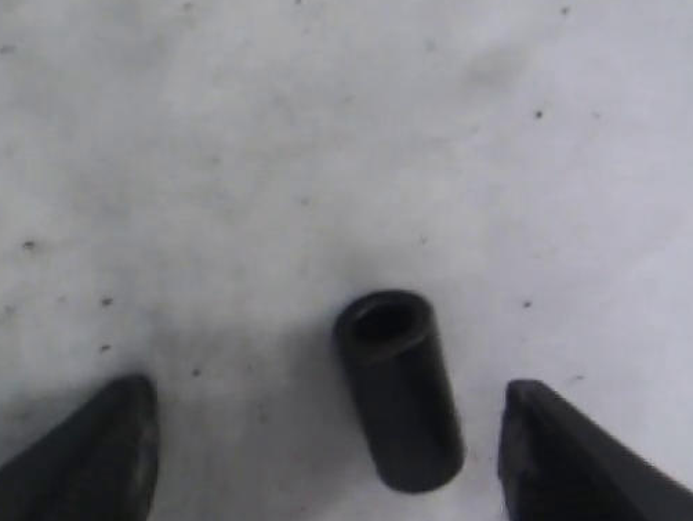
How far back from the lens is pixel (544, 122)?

about 0.118 m

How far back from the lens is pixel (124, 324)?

about 0.111 m

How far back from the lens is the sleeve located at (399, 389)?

about 0.121 m

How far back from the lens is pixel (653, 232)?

about 0.137 m

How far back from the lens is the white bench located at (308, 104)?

about 0.104 m

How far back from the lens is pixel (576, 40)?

about 0.113 m

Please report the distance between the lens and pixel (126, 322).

about 0.111 m

